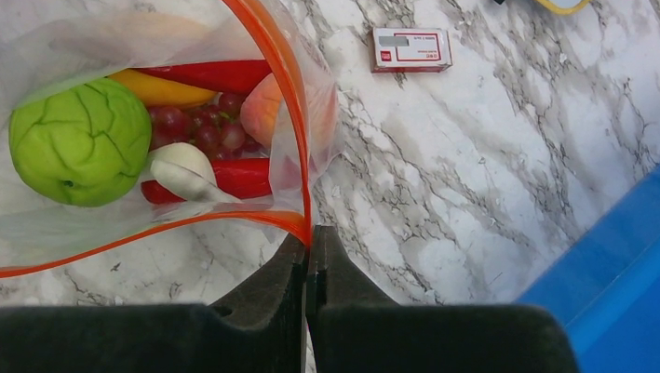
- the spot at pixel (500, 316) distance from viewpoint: 3.3 cm
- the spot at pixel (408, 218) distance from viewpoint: 35.8 cm
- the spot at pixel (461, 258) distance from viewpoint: 36.3 cm
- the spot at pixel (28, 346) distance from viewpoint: 3.2 cm
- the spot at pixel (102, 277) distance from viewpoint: 30.4 cm
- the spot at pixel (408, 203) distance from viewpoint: 35.9 cm
